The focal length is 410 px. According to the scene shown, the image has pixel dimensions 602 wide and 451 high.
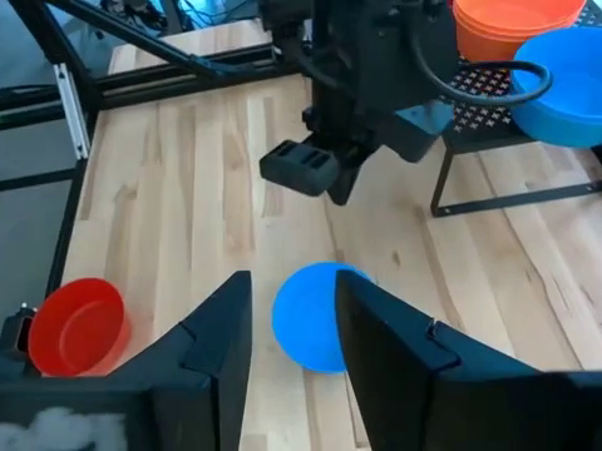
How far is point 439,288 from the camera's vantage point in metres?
0.484

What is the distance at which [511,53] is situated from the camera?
43.5cm

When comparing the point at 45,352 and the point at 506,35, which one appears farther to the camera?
the point at 45,352

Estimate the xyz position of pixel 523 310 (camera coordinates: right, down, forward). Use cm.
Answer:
(23.9, 9.1, 46.3)

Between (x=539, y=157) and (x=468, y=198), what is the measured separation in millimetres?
117

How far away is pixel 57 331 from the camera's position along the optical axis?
18.78 inches

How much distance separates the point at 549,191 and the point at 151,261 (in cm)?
52.0

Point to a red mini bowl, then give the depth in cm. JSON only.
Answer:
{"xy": [79, 327], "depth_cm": 49.0}

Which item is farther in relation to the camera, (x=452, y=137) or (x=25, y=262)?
(x=25, y=262)

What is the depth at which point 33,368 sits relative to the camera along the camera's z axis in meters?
0.464

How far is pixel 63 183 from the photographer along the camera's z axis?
1.748 metres

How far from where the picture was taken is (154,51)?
24.74 inches

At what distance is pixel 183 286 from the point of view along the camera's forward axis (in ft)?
1.684

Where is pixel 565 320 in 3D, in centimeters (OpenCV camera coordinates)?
(27.6, 10.0, 45.4)

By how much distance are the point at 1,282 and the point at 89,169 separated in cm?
125.5

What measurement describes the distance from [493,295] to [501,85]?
0.227 m

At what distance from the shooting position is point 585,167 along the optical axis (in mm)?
548

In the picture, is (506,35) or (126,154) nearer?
(506,35)
